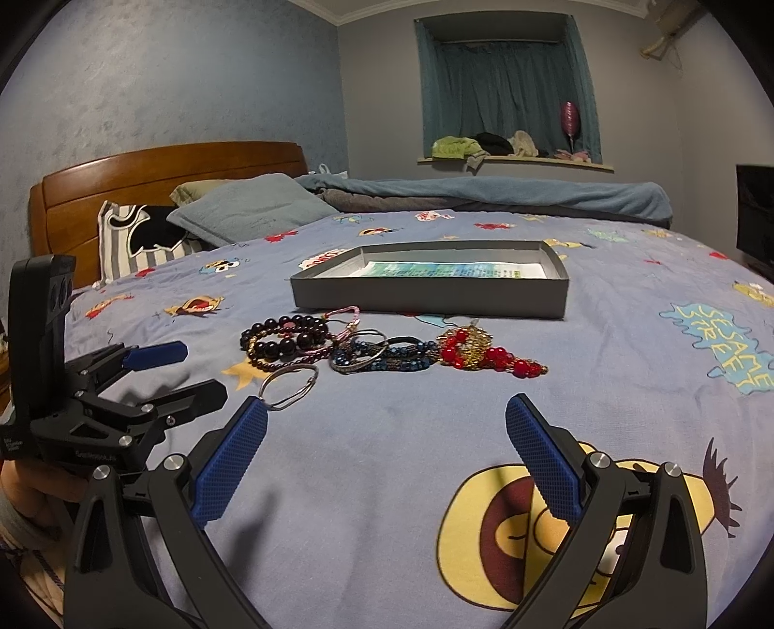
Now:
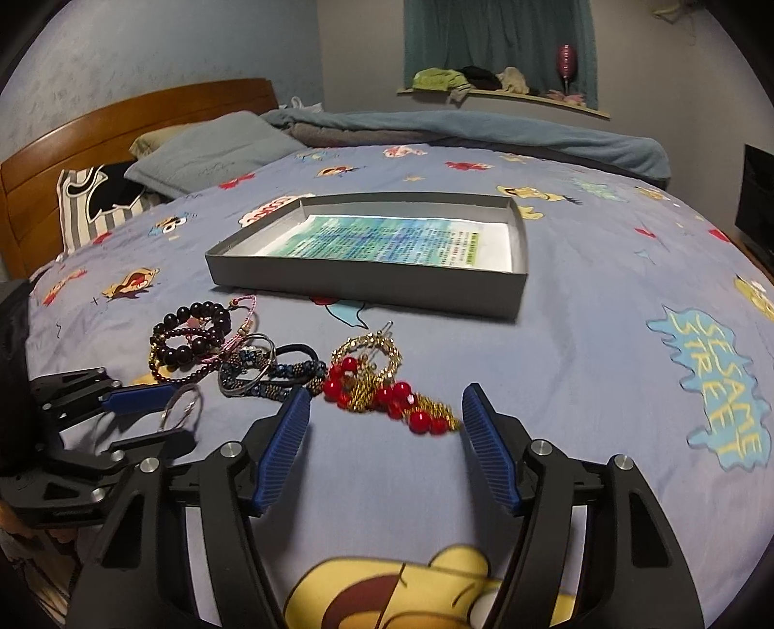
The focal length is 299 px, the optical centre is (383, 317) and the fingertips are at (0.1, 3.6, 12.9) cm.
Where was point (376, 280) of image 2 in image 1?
[458, 293]
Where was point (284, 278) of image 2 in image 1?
[374, 295]
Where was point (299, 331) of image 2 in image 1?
[398, 331]
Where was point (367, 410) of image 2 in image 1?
[477, 368]
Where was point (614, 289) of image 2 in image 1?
[632, 297]
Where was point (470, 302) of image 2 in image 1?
[530, 305]
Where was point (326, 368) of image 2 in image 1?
[437, 345]
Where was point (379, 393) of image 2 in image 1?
[487, 354]
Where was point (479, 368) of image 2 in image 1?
[546, 342]
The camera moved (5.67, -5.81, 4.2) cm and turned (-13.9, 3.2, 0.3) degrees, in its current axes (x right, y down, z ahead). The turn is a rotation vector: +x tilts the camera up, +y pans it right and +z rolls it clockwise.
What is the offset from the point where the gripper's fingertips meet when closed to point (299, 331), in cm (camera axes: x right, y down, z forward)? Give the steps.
In image 1: (398, 331)
Lens distortion: small
Without the rotation = (398, 331) rotated by (13.9, -3.2, -0.3) degrees = (381, 258)
Shift in x = 381 − 299 = 82 px
Pixels from centre = 381 − 383 = -2 px
Depth = (focal length × move right − pixels from centre × move ahead) ÷ shift = (299 × 5.67 − (-2) × 4.2) ÷ 82 = (1695.33 − (-8.4)) ÷ 82 = 1703.73 ÷ 82 = 20.8 cm
Right of the camera = (x − centre x) × depth ÷ focal length = (299 − 383) × 20.8 ÷ 299 = -5.8 cm
Down from the camera = (y − centre y) × depth ÷ focal length = (331 − 317) × 20.8 ÷ 299 = 1.0 cm
Offset = (right, down, depth) − fingertips = (-5.8, 1.0, 20.8) − (0.1, 3.6, 12.9) = (-5.9, -2.6, 7.9) cm
Would closing now pinch that exact spot? no
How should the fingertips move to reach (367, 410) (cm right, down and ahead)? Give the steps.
In image 1: (477, 368)
Lens distortion: small
Without the rotation = (477, 368) rotated by (13.9, -3.2, -0.3) degrees = (458, 294)
Shift in y = 294 − 410 = -116 px
Pixels from centre = 294 − 317 = -23 px
Depth = (focal length × move down − pixels from centre × move ahead) ÷ shift = (299 × (-5.81) − (-23) × 4.2) ÷ (-116) = (-1737.19 − (-96.6)) ÷ (-116) = -1640.59 ÷ (-116) = 14.1 cm
Right of the camera = (x − centre x) × depth ÷ focal length = (367 − 383) × 14.1 ÷ 299 = -0.8 cm
Down from the camera = (y − centre y) × depth ÷ focal length = (410 − 317) × 14.1 ÷ 299 = 4.4 cm
Offset = (right, down, depth) − fingertips = (-0.8, 4.4, 14.1) − (0.1, 3.6, 12.9) = (-0.9, 0.8, 1.2) cm
Would closing now pinch that exact spot? maybe
